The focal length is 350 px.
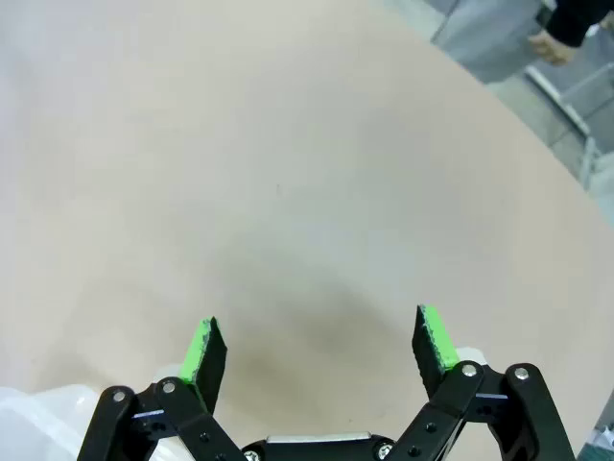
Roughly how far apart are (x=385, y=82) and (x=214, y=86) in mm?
140

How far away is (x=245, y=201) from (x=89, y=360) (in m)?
0.169

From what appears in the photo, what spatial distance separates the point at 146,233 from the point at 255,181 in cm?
8.7

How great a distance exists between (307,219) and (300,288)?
4.9cm

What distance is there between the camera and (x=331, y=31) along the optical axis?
26.8cm

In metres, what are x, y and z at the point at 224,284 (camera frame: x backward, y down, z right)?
(-0.233, 0.032, -0.057)

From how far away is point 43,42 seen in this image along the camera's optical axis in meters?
0.233

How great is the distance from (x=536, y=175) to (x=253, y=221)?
0.264m

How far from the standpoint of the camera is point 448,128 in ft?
0.889

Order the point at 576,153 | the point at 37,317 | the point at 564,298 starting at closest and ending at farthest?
1. the point at 37,317
2. the point at 564,298
3. the point at 576,153

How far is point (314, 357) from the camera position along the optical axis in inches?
9.28

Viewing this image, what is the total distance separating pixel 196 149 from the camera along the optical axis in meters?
0.241

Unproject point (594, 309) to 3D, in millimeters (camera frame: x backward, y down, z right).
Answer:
(-277, 76, 305)

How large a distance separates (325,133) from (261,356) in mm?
169

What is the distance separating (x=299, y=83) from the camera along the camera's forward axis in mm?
258

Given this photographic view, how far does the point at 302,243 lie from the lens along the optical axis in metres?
0.244

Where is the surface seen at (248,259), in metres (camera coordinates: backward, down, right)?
(-0.238, 0.015, -0.040)

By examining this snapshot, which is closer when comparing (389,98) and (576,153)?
(389,98)

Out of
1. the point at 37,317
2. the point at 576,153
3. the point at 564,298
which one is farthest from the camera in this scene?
the point at 576,153

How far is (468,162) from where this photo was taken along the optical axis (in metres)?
0.270

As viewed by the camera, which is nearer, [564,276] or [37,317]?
[37,317]

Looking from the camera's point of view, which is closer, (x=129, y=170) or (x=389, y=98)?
(x=129, y=170)

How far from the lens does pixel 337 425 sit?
232mm
